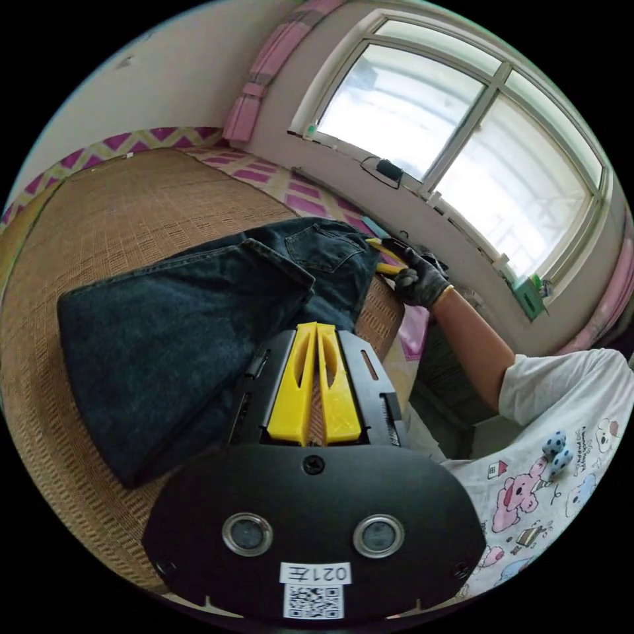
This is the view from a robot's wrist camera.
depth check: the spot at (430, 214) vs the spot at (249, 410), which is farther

the spot at (430, 214)

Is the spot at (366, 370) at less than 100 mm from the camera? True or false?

true

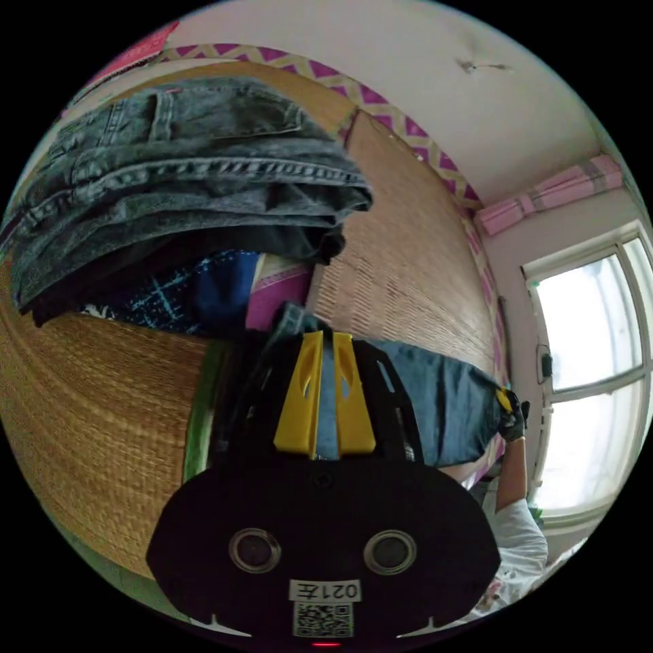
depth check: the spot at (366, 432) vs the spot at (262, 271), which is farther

the spot at (262, 271)

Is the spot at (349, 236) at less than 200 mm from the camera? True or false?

false

